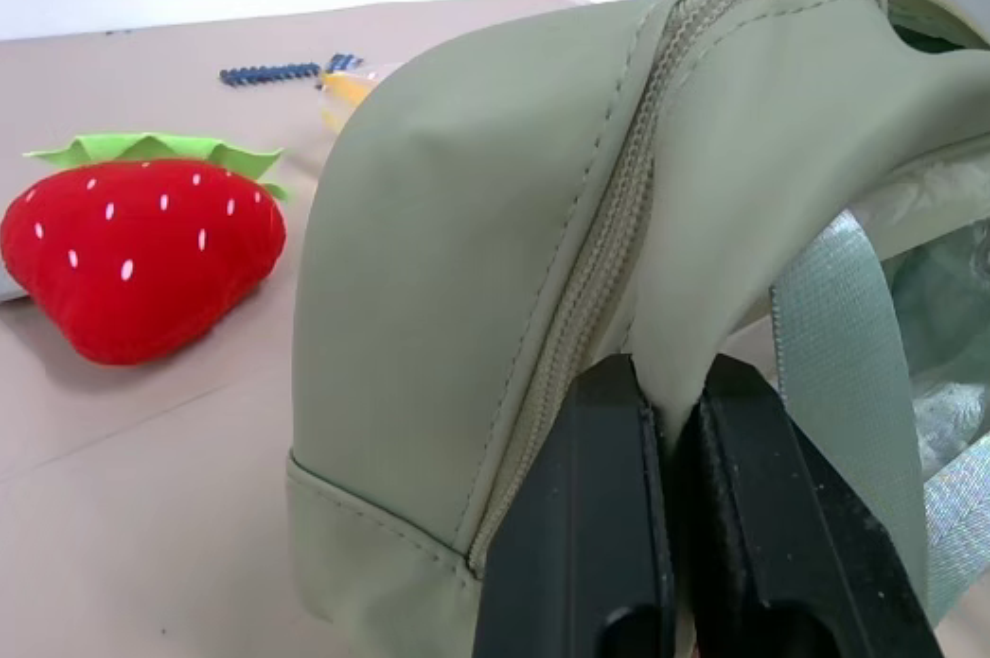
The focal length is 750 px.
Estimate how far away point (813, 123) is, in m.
0.093
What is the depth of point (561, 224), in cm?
10.7
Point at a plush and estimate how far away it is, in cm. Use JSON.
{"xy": [133, 254], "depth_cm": 25.2}
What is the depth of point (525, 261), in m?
0.111
